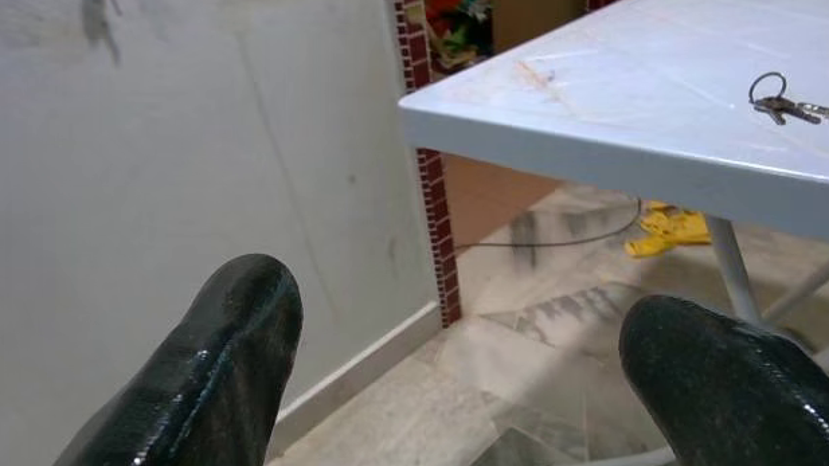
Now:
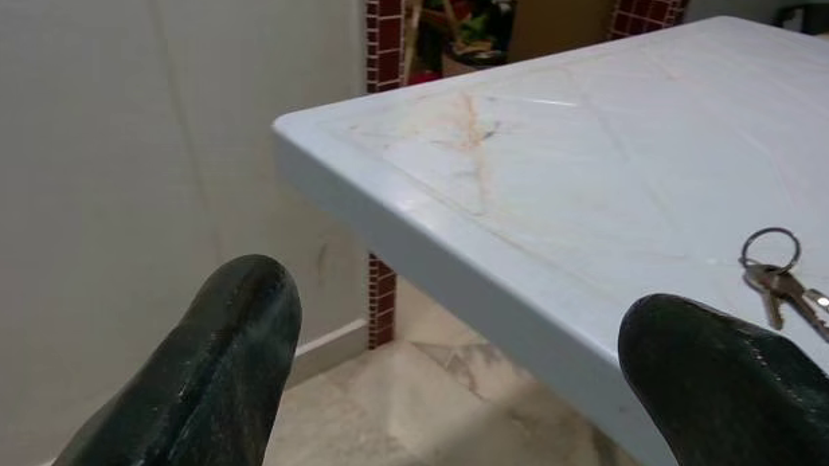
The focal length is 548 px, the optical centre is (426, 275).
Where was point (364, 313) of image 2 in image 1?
[435, 295]
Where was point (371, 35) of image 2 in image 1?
[404, 51]
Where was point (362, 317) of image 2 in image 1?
[433, 299]
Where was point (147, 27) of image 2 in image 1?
[241, 79]
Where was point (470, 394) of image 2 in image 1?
[543, 344]
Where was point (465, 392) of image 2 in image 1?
[538, 344]
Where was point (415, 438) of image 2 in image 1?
[506, 388]
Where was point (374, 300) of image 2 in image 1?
[441, 281]
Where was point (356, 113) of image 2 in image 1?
[451, 86]
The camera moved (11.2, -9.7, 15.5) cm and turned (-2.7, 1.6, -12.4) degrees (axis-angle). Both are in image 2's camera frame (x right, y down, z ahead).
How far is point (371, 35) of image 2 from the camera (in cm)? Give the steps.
Same point in image 1: (404, 51)
Lens distortion: small
Without the rotation = (404, 51) rotated by (2.7, -1.6, 12.4) degrees = (441, 19)
Shift in x = 441 - 371 = 70 px
Pixels from centre = 441 - 426 = 15 px
Depth = (focal length · move right - pixels from centre · move ahead) / shift = (548 · 11.2 - 15 · 15.5) / 70 = (6137.6 - 232.5) / 70 = 5905.1 / 70 = 84.4 cm
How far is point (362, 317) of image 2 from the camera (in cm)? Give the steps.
Same point in image 1: (433, 299)
Lens distortion: small
Without the rotation = (433, 299) rotated by (2.7, -1.6, 12.4) degrees = (415, 273)
Shift in x = 415 - 362 = 53 px
Pixels from centre = 415 - 426 = -11 px
Depth = (focal length · move right - pixels from centre · move ahead) / shift = (548 · 11.2 - (-11) · 15.5) / 53 = (6137.6 - (-170.5)) / 53 = 6308.1 / 53 = 119.0 cm
